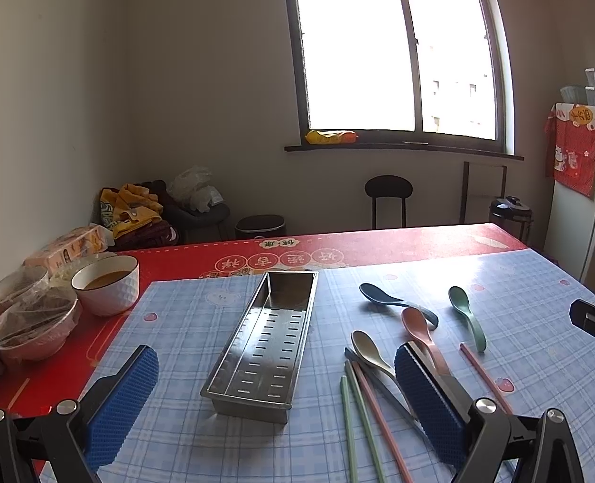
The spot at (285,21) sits 117.3 centimeters from the camera.
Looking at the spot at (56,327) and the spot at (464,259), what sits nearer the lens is the spot at (56,327).
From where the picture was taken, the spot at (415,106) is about 149.0 centimeters away.
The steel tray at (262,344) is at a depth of 39.3 centimeters.
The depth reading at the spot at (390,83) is 144.2 centimeters.
